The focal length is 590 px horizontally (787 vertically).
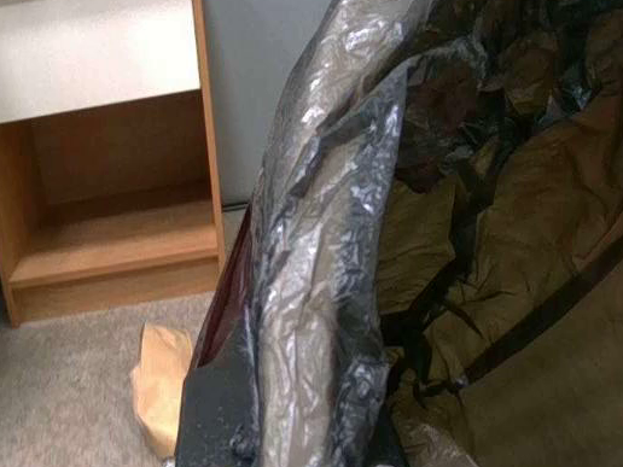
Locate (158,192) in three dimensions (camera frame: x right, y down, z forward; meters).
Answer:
(-0.316, -0.064, 1.195)

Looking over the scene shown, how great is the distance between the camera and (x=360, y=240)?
0.113 meters

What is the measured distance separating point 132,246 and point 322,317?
0.948 m

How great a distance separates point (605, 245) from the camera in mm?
216

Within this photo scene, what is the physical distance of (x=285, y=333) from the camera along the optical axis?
10.6 cm

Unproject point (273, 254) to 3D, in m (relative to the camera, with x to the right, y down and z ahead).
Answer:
(-0.007, 0.003, 0.112)

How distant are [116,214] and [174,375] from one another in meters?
0.488

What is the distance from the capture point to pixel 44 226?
1087mm

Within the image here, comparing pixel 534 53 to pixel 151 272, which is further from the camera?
pixel 151 272

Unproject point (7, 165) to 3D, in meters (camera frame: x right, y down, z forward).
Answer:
(-0.524, -0.090, 0.964)

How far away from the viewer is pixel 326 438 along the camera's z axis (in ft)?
0.327

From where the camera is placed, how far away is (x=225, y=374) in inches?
5.00

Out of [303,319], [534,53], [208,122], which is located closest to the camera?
[303,319]

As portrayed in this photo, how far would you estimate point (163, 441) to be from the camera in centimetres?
66.9

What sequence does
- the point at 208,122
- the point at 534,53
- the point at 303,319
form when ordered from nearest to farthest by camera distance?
the point at 303,319
the point at 534,53
the point at 208,122

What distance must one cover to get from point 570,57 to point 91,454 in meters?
0.662

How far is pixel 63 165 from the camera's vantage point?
1.163m

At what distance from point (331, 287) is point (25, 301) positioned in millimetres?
962

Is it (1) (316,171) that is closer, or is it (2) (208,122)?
(1) (316,171)

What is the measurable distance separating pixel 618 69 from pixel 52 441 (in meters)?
0.715

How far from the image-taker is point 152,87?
884 millimetres

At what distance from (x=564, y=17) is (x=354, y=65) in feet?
0.296

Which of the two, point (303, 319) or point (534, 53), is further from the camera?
point (534, 53)
